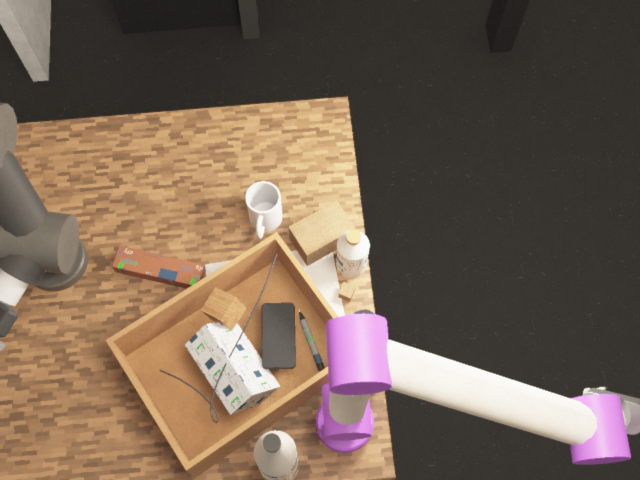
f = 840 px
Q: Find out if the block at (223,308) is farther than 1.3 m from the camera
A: yep
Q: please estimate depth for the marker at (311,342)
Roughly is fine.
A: 1.7 m
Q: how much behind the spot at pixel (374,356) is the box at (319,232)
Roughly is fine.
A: 0.6 m
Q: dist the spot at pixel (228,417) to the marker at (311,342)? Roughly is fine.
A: 0.2 m
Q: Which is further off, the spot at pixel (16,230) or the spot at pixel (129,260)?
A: the spot at pixel (129,260)
